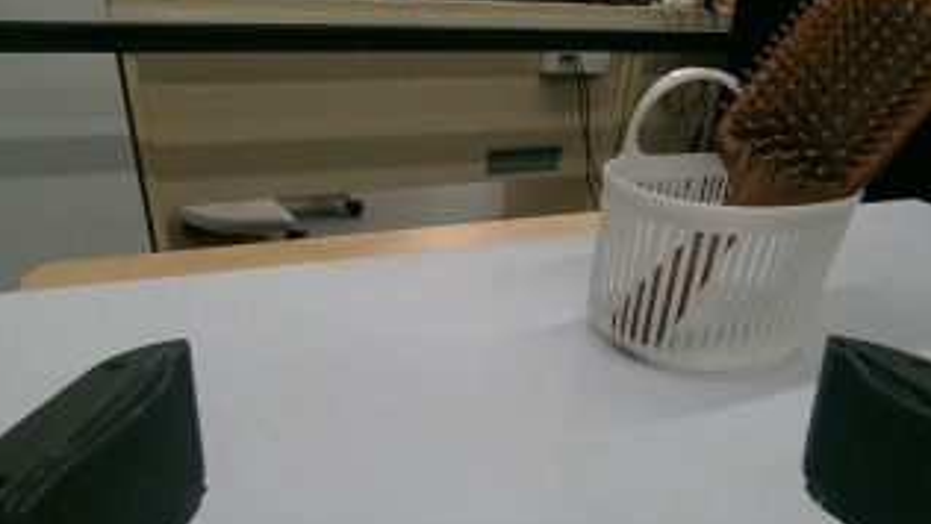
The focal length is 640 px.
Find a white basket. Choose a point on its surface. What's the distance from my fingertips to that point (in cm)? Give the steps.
Where the fingertips would meet: at (488, 366), depth ≈ 11.4 cm
White basket: at (708, 269), depth ≈ 30.7 cm
Forward = object depth - fingertip depth = 30.7 - 11.4 = 19.3 cm
Right of the fingertips ≈ 12.2 cm
Down from the fingertips ≈ -3.4 cm
Distance = √(forward² + right² + down²) = √(19.3² + 12.2² + (-3.4)²) = 23.1 cm
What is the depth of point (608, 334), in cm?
35.9
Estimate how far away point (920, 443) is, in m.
0.073
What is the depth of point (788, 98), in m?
0.322
